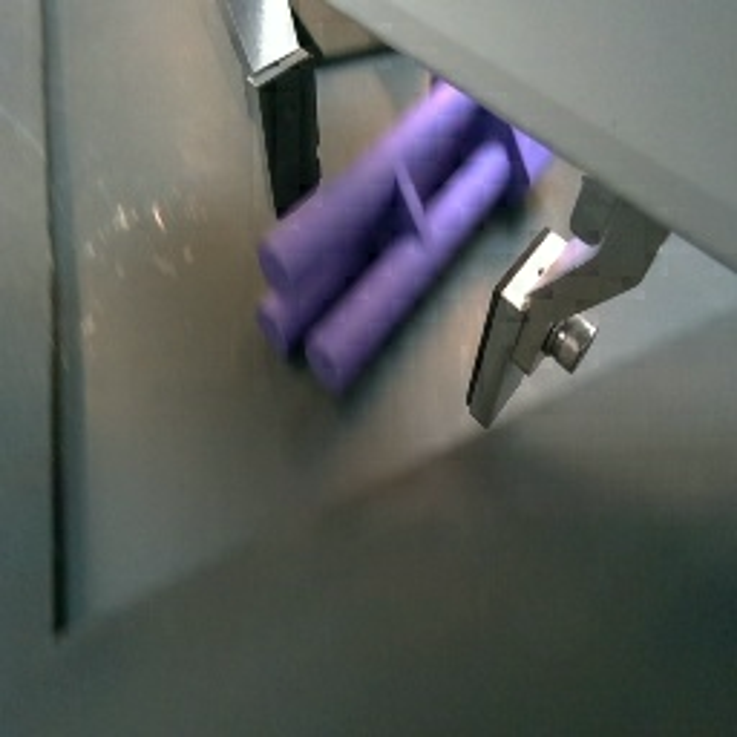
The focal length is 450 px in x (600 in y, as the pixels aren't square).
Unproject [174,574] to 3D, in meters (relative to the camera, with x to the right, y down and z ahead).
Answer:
(-0.052, 0.043, 0.125)

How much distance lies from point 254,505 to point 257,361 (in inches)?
1.67

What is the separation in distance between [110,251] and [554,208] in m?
0.20

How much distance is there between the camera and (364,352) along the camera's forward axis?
0.475 feet

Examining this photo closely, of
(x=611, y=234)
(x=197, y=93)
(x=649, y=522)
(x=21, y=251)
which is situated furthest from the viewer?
(x=197, y=93)

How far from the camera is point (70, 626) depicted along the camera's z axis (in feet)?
0.39

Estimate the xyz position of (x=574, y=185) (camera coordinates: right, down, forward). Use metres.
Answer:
(0.107, -0.068, 0.222)

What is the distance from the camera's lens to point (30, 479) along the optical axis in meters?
0.12

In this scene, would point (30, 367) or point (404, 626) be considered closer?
point (404, 626)

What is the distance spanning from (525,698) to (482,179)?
5.40 inches

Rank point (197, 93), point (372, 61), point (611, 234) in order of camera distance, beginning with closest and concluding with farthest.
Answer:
point (611, 234) → point (197, 93) → point (372, 61)

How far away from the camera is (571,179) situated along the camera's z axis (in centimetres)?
22.5

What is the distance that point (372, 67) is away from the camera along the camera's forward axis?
27.2 centimetres

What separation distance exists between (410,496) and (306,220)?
0.228 feet

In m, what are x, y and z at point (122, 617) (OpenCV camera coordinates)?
(-0.059, 0.046, 0.110)

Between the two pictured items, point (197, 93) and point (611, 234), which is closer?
point (611, 234)

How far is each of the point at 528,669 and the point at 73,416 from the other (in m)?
0.15

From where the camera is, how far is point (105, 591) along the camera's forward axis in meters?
0.12

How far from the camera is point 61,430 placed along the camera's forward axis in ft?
0.48

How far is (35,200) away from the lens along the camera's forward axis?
17.8 centimetres

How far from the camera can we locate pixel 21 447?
124mm

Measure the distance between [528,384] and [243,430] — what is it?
101 millimetres

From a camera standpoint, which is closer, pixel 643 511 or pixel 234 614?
pixel 234 614
